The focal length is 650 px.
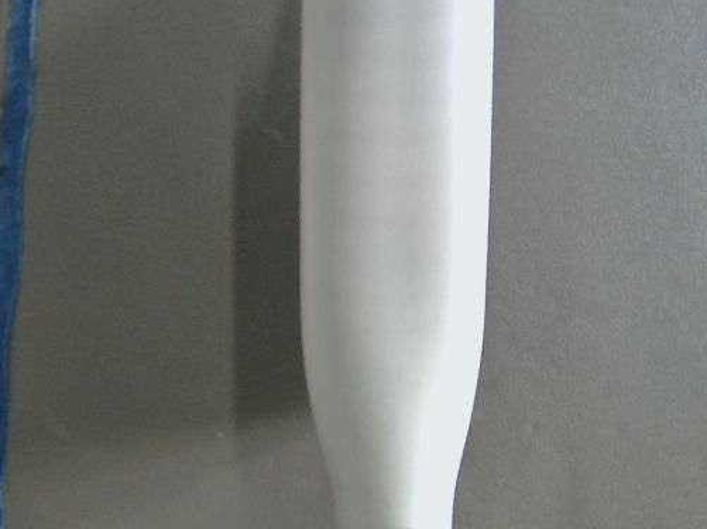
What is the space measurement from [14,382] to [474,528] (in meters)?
0.15

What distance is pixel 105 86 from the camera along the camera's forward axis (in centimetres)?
19.8

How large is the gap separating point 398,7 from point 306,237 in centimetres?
4.3

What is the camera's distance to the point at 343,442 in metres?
0.11

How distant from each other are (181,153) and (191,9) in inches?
1.76

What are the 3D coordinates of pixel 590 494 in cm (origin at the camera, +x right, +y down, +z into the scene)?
(7.2, 7.0, 20.2)

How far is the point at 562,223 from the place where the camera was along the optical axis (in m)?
0.20

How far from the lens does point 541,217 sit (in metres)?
0.20

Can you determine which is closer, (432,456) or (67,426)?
(432,456)

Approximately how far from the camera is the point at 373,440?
109 millimetres

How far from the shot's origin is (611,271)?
20.3 cm

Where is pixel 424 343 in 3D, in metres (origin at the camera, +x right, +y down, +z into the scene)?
(0.012, 0.013, 0.110)

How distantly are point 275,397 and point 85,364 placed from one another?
5.9cm

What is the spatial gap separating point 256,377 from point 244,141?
0.07m

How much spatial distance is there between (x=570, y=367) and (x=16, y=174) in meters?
0.18

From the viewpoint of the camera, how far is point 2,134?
196 millimetres

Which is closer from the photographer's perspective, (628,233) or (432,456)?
(432,456)

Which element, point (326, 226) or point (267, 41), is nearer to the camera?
point (326, 226)

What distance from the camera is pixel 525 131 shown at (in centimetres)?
20.3

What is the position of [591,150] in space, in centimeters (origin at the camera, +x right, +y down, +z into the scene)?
(7.3, -3.5, 20.4)

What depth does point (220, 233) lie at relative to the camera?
199 mm
